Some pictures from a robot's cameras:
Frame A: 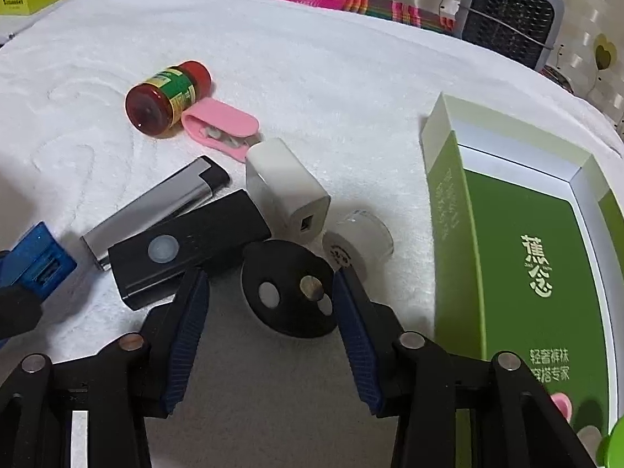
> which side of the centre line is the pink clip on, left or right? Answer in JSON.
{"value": "left"}
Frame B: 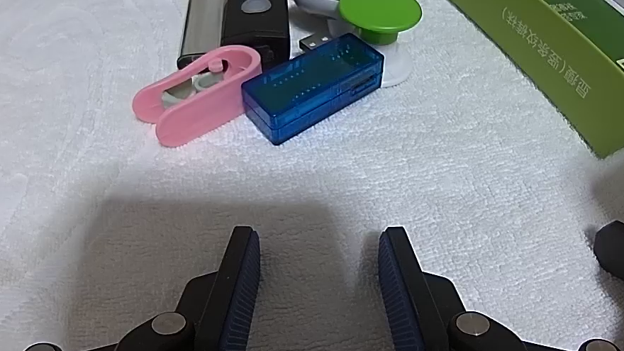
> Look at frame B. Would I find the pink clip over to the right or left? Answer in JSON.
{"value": "left"}
